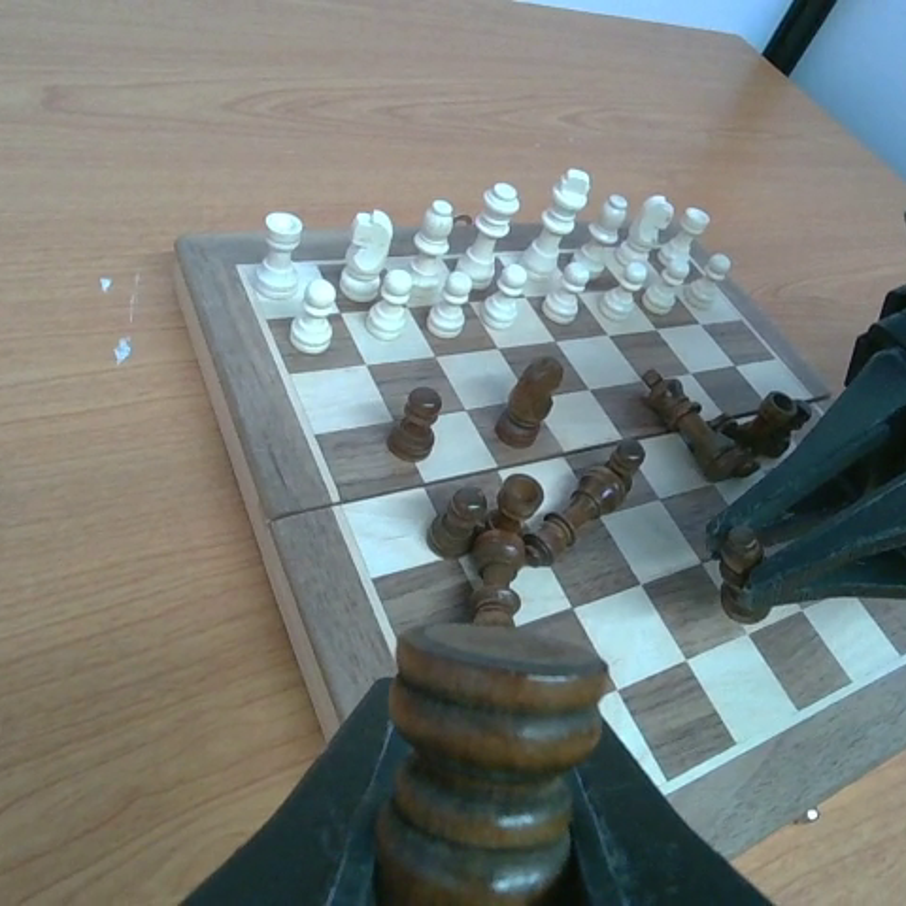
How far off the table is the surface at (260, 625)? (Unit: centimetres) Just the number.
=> 0.0
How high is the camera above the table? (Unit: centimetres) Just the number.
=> 23.0
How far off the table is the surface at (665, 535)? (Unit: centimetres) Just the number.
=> 2.5
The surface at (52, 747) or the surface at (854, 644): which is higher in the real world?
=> surface at (854, 644)
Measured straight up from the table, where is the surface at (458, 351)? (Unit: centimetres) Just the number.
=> 2.5
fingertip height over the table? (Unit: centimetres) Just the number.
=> 13.8
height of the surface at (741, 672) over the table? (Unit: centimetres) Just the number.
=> 2.5
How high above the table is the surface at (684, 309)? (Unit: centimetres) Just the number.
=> 2.6
